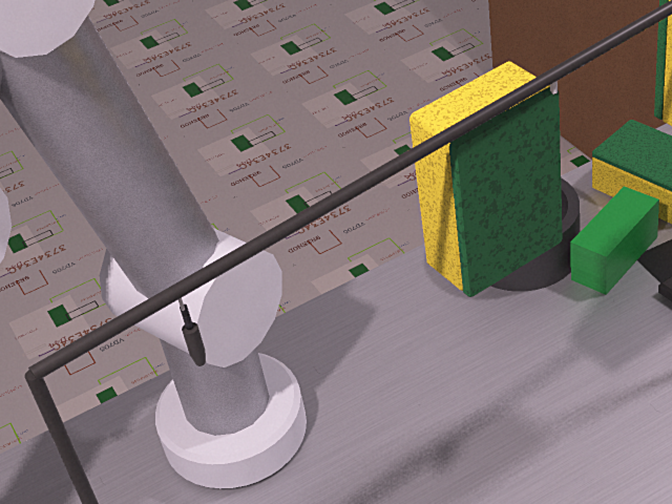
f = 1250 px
how far away is the sponge at 489,182 from the plug at 193,338
Measure in m. Number only.
0.18
If I'm looking through this camera, how far away is the block at 614,239? Measure in m. Number only.
0.95
Say the depth of the plug at 193,338. Measure in m. Number only.
0.56
What's the depth to the surface at 607,117? Measure in m. Number only.
2.27
Order the surface at 467,372 and the surface at 625,93 by distance to the camera: which is closest?
surface at 467,372
Relative to the camera, is the surface at 282,55 nearer than the sponge at 489,182? Write 1 for yes and 0 for no.
0
Estimate how far the surface at 415,223 lies from the block at 614,239 in the physical scene. Measure in m. Number only.
1.38
Tell me which of the surface at 415,223 and the surface at 574,209 sits nearer to the lens.
surface at 574,209
